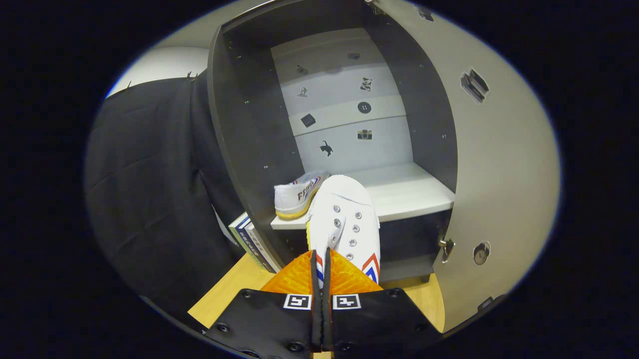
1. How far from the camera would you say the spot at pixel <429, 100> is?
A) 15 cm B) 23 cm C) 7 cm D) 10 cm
B
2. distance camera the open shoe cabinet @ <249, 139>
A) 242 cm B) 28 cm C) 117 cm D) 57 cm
B
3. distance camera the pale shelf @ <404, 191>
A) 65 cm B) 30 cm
B
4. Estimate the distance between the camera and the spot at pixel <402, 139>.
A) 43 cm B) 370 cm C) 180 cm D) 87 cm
A
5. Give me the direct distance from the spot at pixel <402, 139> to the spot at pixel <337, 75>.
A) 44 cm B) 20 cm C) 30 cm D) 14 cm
C
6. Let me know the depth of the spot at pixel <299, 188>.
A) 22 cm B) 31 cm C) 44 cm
B
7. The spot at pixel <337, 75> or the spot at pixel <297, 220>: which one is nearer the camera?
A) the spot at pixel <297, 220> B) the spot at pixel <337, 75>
A
